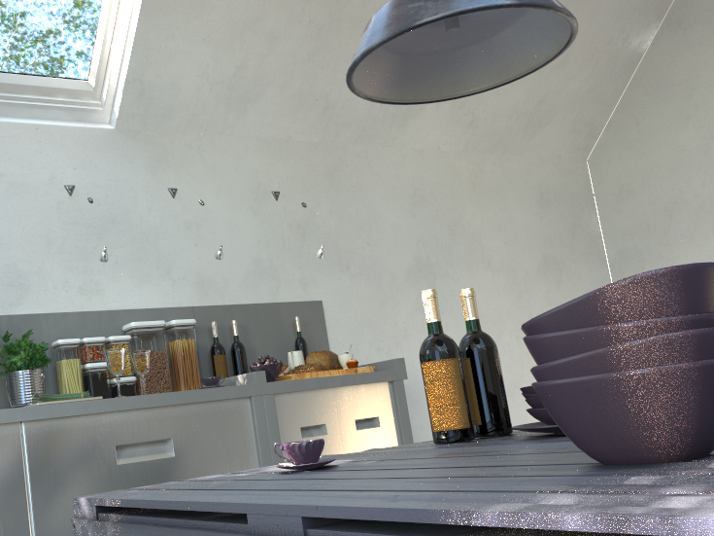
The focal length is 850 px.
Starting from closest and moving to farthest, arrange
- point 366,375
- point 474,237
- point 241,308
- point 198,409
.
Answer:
point 198,409
point 366,375
point 241,308
point 474,237

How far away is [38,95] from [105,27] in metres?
0.44

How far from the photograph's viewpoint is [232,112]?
4313 mm

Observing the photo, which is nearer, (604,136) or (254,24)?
(254,24)

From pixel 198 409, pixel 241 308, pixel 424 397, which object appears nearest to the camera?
pixel 198 409

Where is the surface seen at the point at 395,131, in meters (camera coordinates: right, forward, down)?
(0.22, 5.02, -0.78)

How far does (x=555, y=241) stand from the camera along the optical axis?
227 inches

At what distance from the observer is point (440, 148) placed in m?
5.30

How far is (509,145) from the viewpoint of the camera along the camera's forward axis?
18.5 feet

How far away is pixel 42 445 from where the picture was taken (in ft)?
9.54

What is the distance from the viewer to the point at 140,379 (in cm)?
363

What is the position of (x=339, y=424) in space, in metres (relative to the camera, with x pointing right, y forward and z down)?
(-0.09, 3.73, 0.69)

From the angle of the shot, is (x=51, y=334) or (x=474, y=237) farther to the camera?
(x=474, y=237)

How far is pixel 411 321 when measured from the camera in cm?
486

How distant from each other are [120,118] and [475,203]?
233 centimetres

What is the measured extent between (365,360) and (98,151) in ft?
5.81

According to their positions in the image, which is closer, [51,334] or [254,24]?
[51,334]

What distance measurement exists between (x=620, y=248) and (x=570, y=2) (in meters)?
1.67

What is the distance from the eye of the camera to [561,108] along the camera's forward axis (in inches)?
224

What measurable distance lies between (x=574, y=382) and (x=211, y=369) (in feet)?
10.4

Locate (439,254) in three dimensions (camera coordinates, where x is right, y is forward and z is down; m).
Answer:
(0.47, 5.11, -0.08)

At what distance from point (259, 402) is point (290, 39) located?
1859 mm

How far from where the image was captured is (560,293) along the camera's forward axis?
18.6 ft
